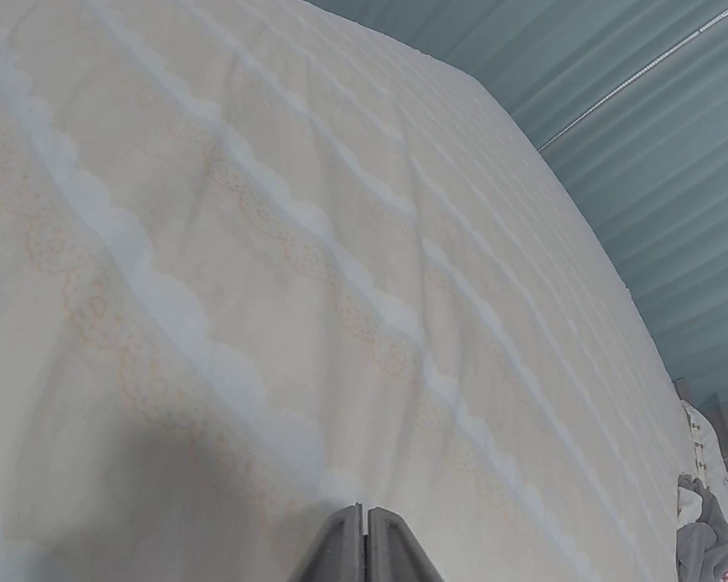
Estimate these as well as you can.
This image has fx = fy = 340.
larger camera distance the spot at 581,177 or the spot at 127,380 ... the spot at 581,177
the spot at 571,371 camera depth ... 272 millimeters
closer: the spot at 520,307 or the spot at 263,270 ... the spot at 263,270
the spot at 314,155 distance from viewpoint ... 188 millimeters
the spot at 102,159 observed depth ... 107 millimeters
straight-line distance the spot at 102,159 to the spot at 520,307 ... 278 millimeters
